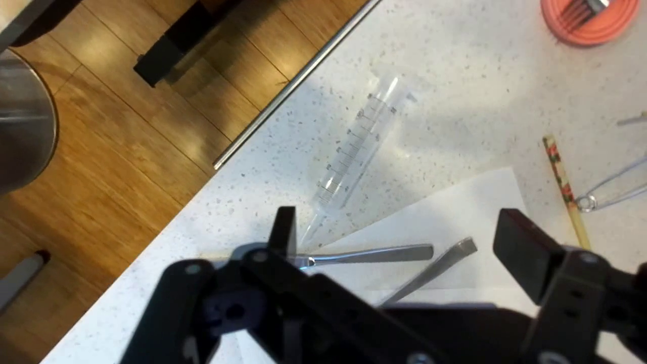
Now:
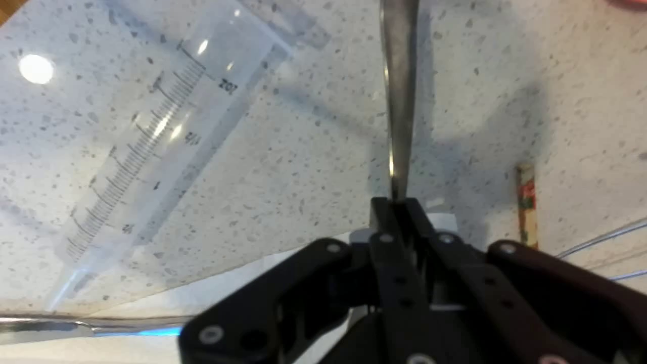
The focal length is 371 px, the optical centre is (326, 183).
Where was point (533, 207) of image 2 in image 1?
[559, 160]
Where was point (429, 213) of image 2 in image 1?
[497, 172]
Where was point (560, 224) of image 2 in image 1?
[580, 172]
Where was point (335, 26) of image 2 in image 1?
[432, 78]
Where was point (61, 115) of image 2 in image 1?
[305, 140]
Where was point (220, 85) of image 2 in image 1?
[391, 110]
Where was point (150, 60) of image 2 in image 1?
[347, 108]
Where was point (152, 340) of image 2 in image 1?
[344, 272]
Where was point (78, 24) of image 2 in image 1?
[316, 96]
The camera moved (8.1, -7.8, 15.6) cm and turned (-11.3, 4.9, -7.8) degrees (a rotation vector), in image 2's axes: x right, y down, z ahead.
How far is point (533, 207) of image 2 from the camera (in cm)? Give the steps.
Same point in image 1: (559, 160)
Lens distortion: small
With the camera's turn undone = (559, 160) rotated by (11.3, -4.9, 7.8) degrees = (527, 117)
Disparity in y = 117 - 207 = -90 px
Pixels from centre = 117 - 183 = -66 px
Depth = (focal length * move down - pixels from centre * move ahead) / disparity = (371 * (-7.8) - (-66) * 15.6) / (-90) = (-2893.8 - (-1029.6)) / (-90) = -1864.2 / (-90) = 20.7 cm
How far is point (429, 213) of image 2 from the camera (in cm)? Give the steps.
Same point in image 1: (497, 172)
Lens distortion: small
With the camera's turn undone = (497, 172) rotated by (11.3, -4.9, 7.8) degrees = (468, 120)
Disparity in y = 120 - 213 = -93 px
Pixels from centre = 120 - 183 = -63 px
Depth = (focal length * move down - pixels from centre * move ahead) / disparity = (371 * (-7.8) - (-63) * 15.6) / (-93) = (-2893.8 - (-982.8)) / (-93) = -1911 / (-93) = 20.5 cm
